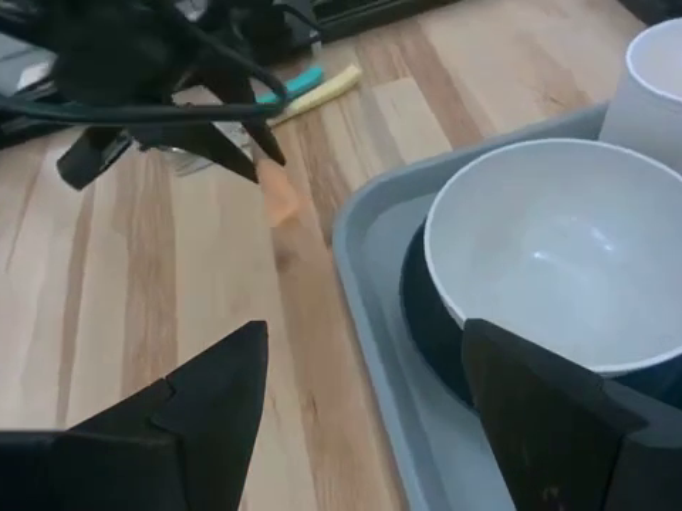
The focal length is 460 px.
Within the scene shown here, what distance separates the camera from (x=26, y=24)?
20.9cm

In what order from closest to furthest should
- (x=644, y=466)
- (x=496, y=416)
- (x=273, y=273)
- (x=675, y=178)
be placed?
(x=644, y=466) < (x=496, y=416) < (x=675, y=178) < (x=273, y=273)

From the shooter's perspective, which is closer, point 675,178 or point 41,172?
point 675,178

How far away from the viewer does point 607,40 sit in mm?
457

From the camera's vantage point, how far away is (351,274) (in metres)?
0.333

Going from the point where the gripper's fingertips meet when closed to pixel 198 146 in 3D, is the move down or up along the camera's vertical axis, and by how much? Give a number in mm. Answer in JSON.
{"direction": "up", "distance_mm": 86}

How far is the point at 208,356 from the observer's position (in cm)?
8.1

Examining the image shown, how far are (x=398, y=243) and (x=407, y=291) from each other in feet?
0.221

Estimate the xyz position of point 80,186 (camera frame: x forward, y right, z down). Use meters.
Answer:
(0.270, -0.157, -0.042)

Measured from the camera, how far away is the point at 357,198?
1.236 feet

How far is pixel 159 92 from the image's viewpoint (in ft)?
0.813

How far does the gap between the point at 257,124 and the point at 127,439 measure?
0.851 feet

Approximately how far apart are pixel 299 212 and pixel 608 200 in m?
0.233

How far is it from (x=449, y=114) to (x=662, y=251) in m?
0.232

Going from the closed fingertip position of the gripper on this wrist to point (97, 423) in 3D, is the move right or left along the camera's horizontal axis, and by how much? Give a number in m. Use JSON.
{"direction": "left", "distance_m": 0.038}

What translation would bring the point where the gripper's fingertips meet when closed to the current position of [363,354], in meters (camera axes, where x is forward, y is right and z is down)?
(0.212, 0.009, 0.049)

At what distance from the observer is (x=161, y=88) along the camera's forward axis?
244 mm

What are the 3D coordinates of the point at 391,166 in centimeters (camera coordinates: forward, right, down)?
(41.5, 4.5, -7.9)

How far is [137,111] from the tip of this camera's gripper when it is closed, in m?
0.196

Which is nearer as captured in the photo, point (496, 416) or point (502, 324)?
point (496, 416)

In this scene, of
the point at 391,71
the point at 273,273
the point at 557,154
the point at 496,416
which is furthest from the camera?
the point at 391,71

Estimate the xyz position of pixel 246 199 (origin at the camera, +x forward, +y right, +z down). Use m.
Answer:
(0.425, -0.088, -0.052)

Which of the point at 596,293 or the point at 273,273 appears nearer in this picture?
the point at 596,293

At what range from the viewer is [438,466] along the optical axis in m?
0.270

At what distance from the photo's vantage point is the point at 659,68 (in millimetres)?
304

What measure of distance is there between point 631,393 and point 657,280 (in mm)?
234

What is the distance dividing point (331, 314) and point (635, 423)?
11.27 inches
